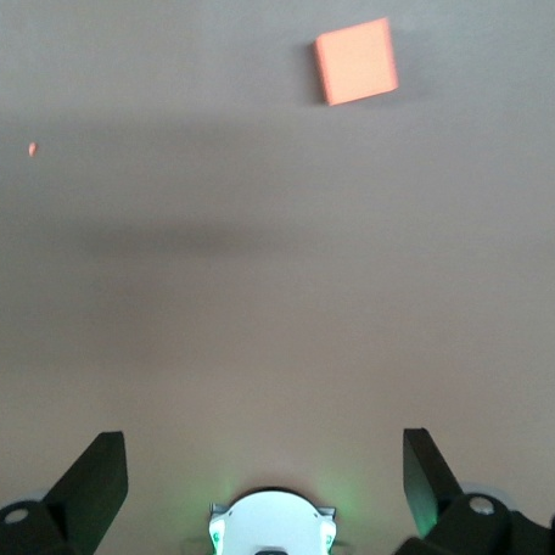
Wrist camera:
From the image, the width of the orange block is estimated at 64 millimeters.
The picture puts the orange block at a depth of 408 millimeters.
